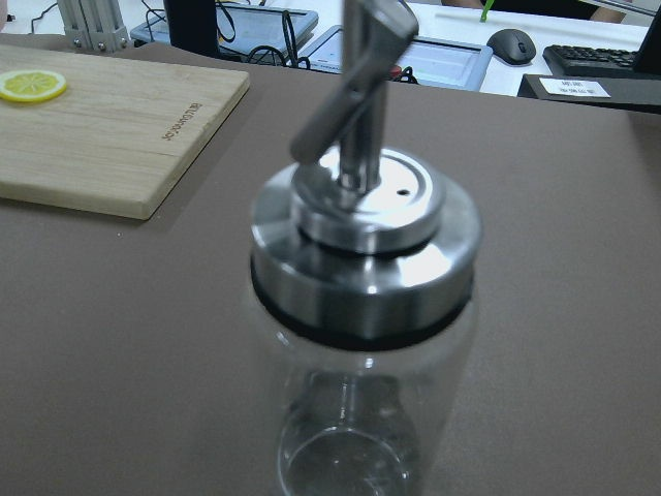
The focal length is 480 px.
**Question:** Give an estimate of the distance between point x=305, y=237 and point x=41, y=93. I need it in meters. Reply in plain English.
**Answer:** Measured in 3D, the distance from point x=305, y=237 to point x=41, y=93 is 0.465 meters.

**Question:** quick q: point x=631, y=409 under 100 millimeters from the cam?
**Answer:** no

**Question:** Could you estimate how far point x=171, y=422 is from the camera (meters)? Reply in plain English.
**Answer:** The camera sees point x=171, y=422 at a depth of 0.239 meters.

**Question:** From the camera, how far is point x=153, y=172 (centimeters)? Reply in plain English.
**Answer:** The z-distance from the camera to point x=153, y=172 is 37.1 centimeters.

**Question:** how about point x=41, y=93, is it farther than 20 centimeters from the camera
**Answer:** yes

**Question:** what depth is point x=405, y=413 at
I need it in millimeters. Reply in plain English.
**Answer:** The distance between the lens and point x=405, y=413 is 116 millimeters.

